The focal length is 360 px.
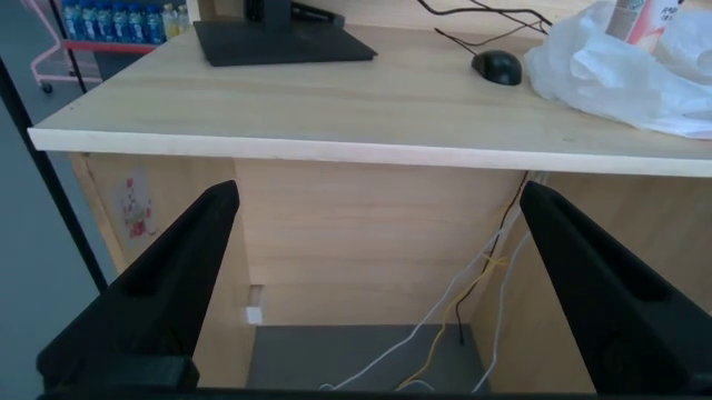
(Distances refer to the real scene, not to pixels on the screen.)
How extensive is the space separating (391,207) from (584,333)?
33.47 inches

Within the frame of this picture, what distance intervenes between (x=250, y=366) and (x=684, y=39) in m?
1.222

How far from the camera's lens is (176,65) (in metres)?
0.433

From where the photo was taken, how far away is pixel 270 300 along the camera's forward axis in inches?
45.70

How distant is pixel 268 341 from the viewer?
117.6cm

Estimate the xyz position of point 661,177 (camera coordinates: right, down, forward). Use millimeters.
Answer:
(516, -55, 602)

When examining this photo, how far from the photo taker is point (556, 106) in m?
0.430

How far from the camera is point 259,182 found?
2.847 ft

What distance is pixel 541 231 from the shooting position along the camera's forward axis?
12.1 centimetres

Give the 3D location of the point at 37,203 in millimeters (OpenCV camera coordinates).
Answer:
(-1292, -25, 1466)

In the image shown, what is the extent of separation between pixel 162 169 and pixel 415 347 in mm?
991

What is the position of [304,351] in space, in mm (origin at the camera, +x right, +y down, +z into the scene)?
(-160, 454, 1158)

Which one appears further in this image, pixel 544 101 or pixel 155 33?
pixel 155 33

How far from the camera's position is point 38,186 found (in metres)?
1.520

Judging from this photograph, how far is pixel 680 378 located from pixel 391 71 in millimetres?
460

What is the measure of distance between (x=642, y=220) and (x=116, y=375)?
31.29 inches

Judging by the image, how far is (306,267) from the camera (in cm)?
107.1

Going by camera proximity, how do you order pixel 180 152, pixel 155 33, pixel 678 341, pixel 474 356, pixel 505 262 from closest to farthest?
1. pixel 678 341
2. pixel 180 152
3. pixel 505 262
4. pixel 474 356
5. pixel 155 33

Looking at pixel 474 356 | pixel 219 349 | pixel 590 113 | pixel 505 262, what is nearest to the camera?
pixel 590 113

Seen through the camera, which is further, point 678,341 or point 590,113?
point 590,113

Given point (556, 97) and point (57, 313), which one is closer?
point (556, 97)

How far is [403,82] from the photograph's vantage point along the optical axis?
17.63 inches

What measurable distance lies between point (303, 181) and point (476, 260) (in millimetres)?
575
